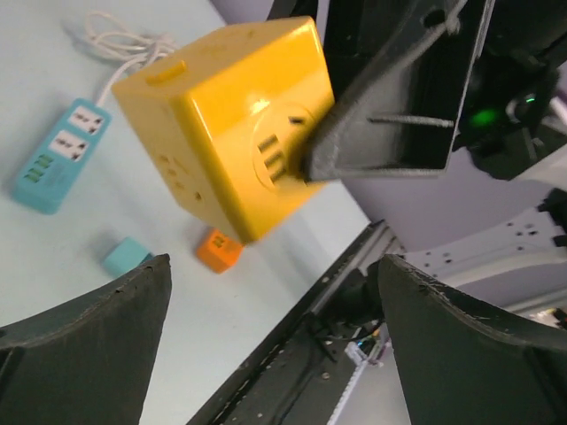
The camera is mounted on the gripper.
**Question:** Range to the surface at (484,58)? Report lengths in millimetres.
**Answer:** 249 mm

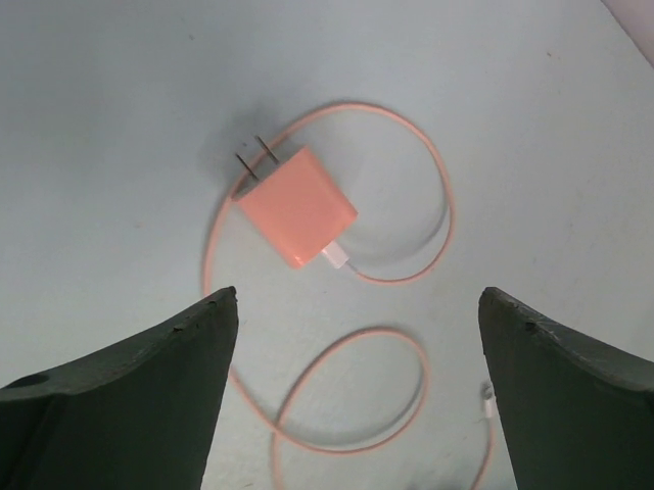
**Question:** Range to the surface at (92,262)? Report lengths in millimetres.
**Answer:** 199 mm

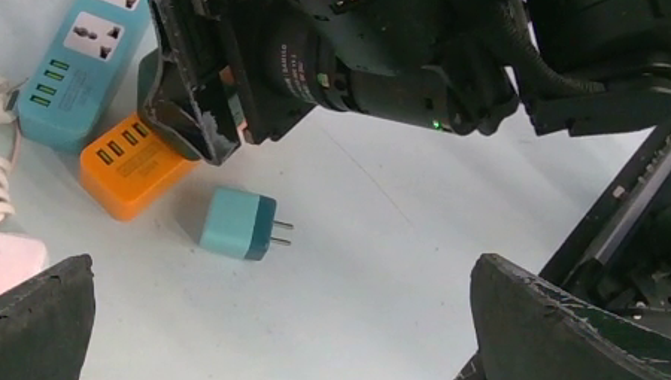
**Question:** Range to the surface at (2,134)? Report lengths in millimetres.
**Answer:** 420 mm

